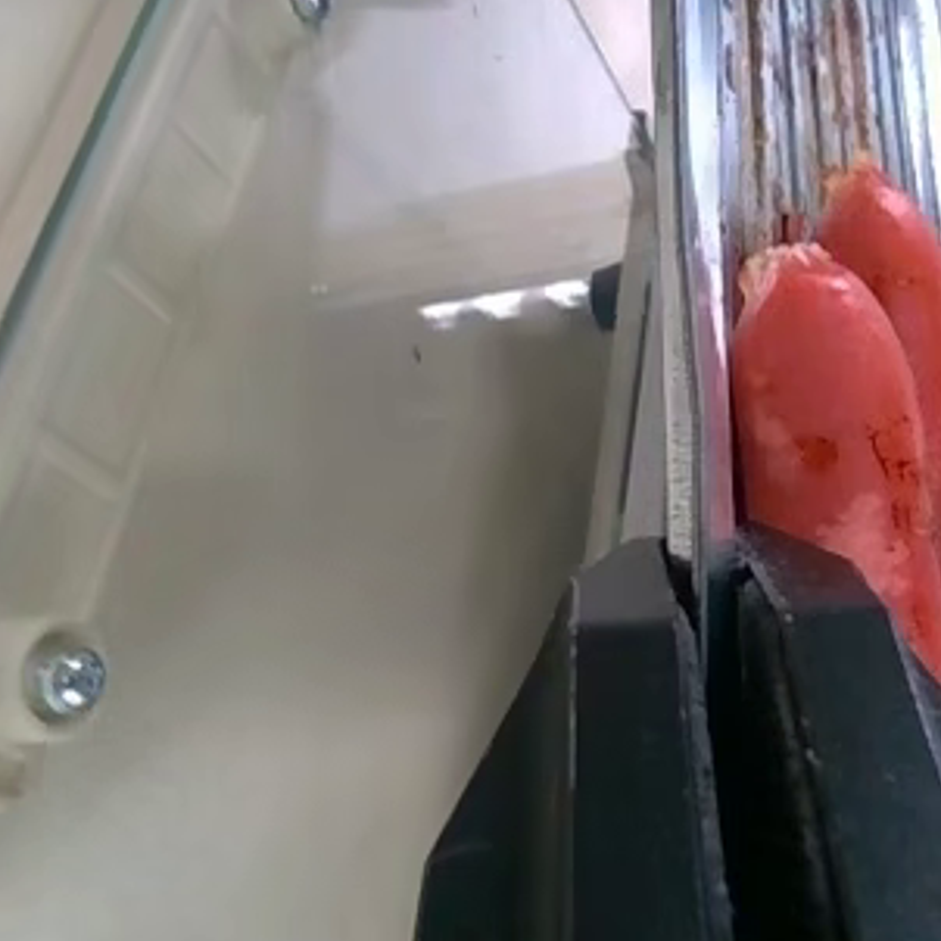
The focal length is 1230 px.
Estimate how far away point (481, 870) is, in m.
0.06
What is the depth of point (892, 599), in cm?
10.1
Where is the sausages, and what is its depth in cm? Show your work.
Pixel: (842, 434)
Edge pixels: (742, 497), (924, 468)
Apparent size = sqrt((924 - 742)^2 + (497 - 468)^2) = 184 px
Actual size: about 1.6 cm
Depth = focal length * actual size / apparent size = 1230 * 1.6 / 184 = 10.7 cm
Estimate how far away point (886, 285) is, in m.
0.12
